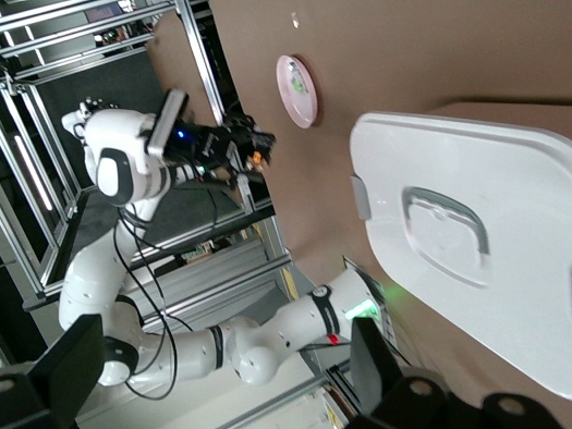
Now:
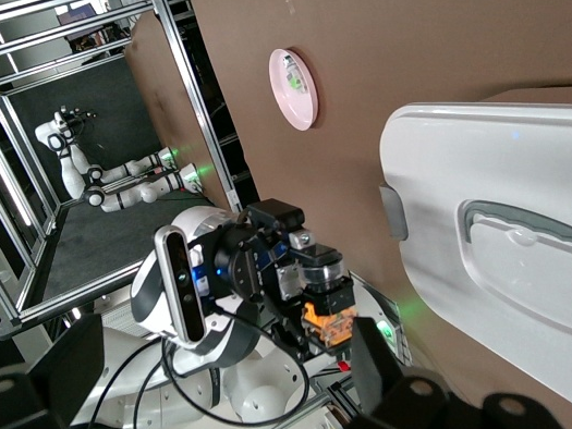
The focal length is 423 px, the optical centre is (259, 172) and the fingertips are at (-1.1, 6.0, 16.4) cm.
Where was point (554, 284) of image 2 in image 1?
[458, 248]
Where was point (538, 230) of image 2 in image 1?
[447, 208]
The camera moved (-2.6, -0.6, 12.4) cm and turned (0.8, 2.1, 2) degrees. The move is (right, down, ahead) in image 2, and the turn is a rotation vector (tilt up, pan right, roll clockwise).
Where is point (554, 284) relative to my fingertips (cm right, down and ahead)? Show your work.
Match in image 1: (458, 248)
Lens distortion: small
Corrected for the turn = (458, 248) rotated by (-0.8, -2.1, -2) degrees = (442, 246)
Parallax in x = 442 - 554 = -112 px
Pixels from centre = 442 - 259 = 183 px
Depth = (focal length * move right - pixels from centre * move ahead) / parallax = (423 * (-2.6) - 183 * 12.4) / (-112) = (-1099.8 - 2269.2) / (-112) = -3369 / (-112) = 30.1 cm
Right of the camera ~ 21.2 cm
Down from the camera ~ 8.1 cm
From the fingertips = (right, down, depth) - fingertips = (21.2, 8.1, 30.1) - (-1.1, 6.0, 16.4) = (22.3, 2.1, 13.7) cm
Would closing now pinch that exact spot? no
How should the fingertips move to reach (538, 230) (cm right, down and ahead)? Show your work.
Match in image 1: (447, 208)
Lens distortion: small
Corrected for the turn = (447, 208) rotated by (-0.8, -2.1, -2) degrees = (430, 207)
Parallax in x = 430 - 538 = -108 px
Pixels from centre = 430 - 259 = 171 px
Depth = (focal length * move right - pixels from centre * move ahead) / parallax = (423 * (-2.6) - 171 * 12.4) / (-108) = (-1099.8 - 2120.4) / (-108) = -3220.2 / (-108) = 29.8 cm
Right of the camera ~ 19.9 cm
Down from the camera ~ 4.1 cm
From the fingertips = (right, down, depth) - fingertips = (19.9, 4.1, 29.8) - (-1.1, 6.0, 16.4) = (21.0, -1.9, 13.4) cm
Would closing now pinch that exact spot? no
